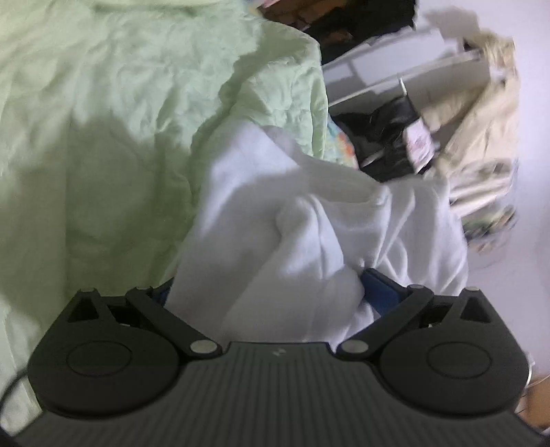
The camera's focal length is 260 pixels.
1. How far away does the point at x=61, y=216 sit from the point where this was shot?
~4.9 inches
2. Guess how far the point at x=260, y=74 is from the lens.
~15.1 inches
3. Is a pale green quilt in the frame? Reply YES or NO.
YES
